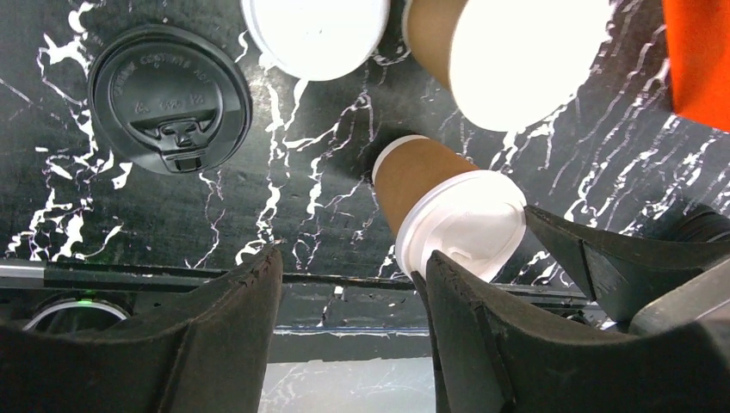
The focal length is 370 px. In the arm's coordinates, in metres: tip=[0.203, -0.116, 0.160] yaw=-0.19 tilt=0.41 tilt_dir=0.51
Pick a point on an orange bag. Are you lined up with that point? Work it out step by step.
Orange bag: at (698, 19)
Going straight down, the gripper lands at: (288, 120)
Offset right in the image ~ 0.322 m
Offset up in the image ~ 0.056 m
Image right, in the arm's axes = (cos(yaw), sin(yaw)) = (cos(-0.19), sin(-0.19)) = (0.982, -0.189)
Image up, in the arm's axes = (-sin(yaw), cos(yaw)) = (0.189, 0.982)
Move = offset right * image right + offset up * image up = 0.322 * (0.982, -0.189) + 0.056 * (0.189, 0.982) = (0.327, -0.006) m
Target = tip + move = (0.203, -0.116) + (0.327, -0.006) = (0.530, -0.122) m
Length of the move = sqrt(0.327**2 + (-0.006)**2) = 0.327 m
Lined up (within 0.02 m)? 0.327 >= 0.02, so no
